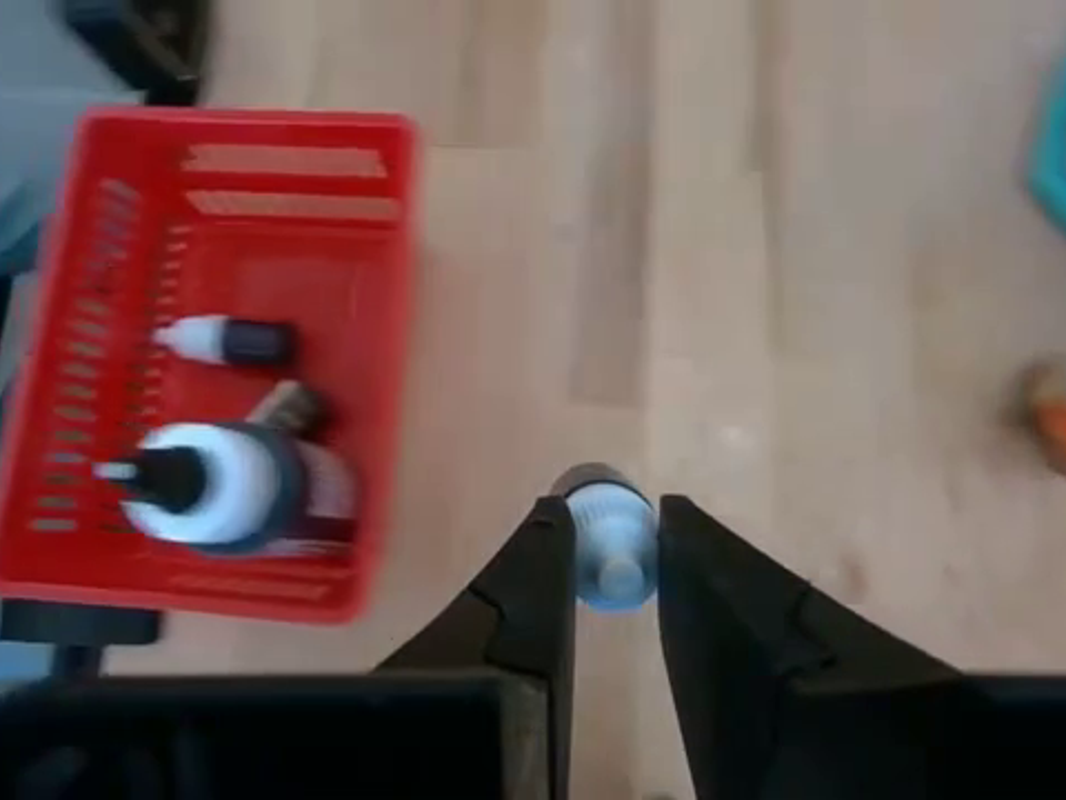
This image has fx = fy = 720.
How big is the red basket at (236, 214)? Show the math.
Actual size ≈ 15.1 cm
Opposite edges: (180, 608), (227, 112)
Apparent size = √((227 - 180)² + (608 - 112)²) = 498 px
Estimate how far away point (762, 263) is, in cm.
26.4
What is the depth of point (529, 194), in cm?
27.5
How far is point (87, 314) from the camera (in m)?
0.231
